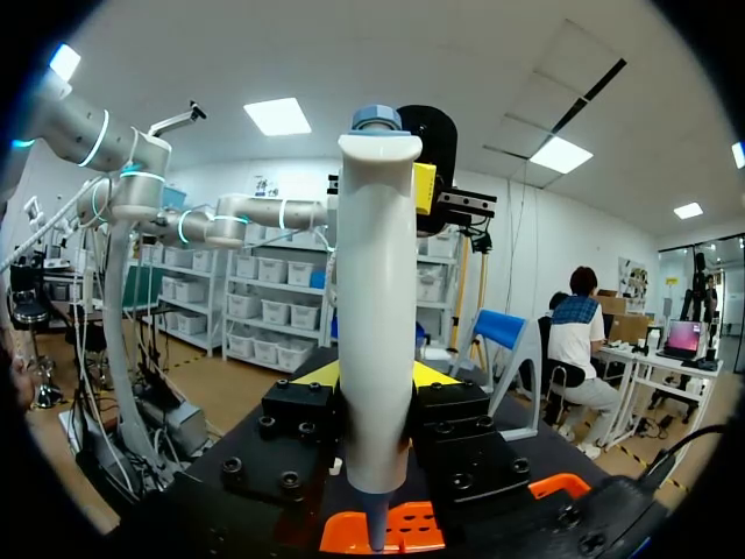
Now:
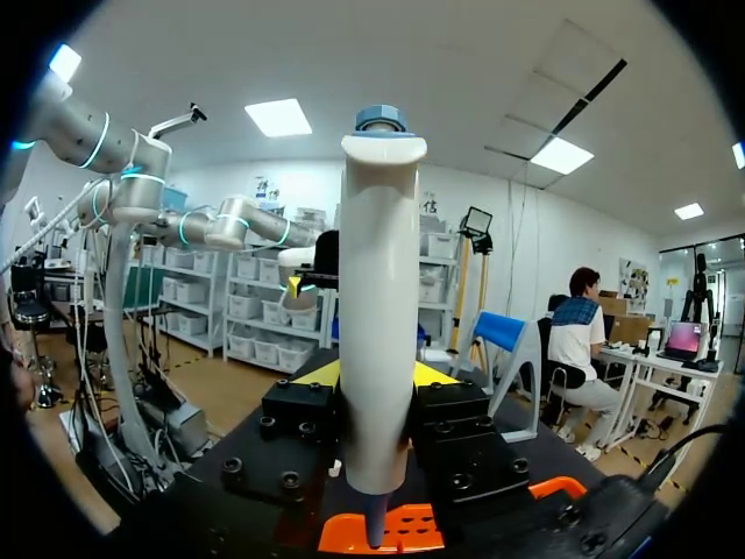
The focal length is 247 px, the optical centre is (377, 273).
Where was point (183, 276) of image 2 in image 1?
[182, 275]
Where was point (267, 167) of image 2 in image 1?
[266, 166]
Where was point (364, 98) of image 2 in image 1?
[363, 97]
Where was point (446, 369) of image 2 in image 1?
[445, 368]
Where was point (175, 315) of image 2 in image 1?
[174, 314]
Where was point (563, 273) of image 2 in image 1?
[563, 271]
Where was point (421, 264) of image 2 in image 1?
[420, 263]
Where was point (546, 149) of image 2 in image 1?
[545, 148]
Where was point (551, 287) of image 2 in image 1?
[551, 285]
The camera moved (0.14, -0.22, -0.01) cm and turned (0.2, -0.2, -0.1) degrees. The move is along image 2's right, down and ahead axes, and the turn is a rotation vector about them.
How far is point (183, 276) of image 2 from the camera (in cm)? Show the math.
Same point in image 1: (182, 275)
Lens distortion: too large to triangulate
Depth by eye ≈ 269.6 cm
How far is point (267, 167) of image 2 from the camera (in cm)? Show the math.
Same point in image 1: (266, 166)
Lens distortion: too large to triangulate
Depth by eye ≈ 294.4 cm
